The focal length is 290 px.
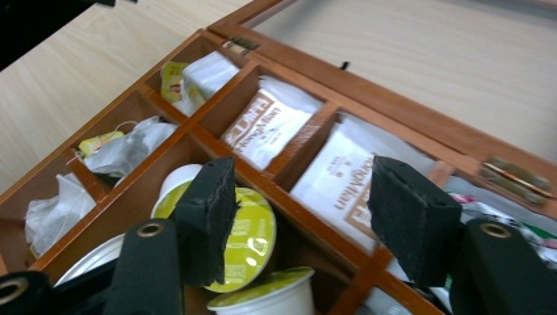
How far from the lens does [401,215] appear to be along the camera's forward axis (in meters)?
0.072

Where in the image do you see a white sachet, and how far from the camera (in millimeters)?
(342, 179), 144 millimeters

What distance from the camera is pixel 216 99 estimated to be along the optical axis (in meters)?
0.177

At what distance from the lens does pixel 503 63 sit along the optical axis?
0.206 m

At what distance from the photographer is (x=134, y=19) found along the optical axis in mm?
341

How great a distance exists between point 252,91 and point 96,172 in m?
0.109

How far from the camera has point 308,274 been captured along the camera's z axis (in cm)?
12.6

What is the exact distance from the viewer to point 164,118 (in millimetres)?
196

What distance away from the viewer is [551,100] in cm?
18.6

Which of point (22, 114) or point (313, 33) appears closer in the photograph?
point (313, 33)

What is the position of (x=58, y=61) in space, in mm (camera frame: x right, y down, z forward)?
(-257, -113, 332)

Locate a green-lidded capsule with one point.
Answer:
(246, 239)

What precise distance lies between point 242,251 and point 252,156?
57 millimetres

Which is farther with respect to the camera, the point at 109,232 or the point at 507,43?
the point at 507,43

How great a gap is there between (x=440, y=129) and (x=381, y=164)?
78 millimetres

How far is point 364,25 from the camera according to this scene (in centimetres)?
25.4

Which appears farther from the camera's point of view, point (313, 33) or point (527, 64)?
point (313, 33)

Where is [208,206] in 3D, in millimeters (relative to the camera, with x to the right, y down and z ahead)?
(-17, 12, 71)

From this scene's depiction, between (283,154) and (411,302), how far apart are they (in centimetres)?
8.4
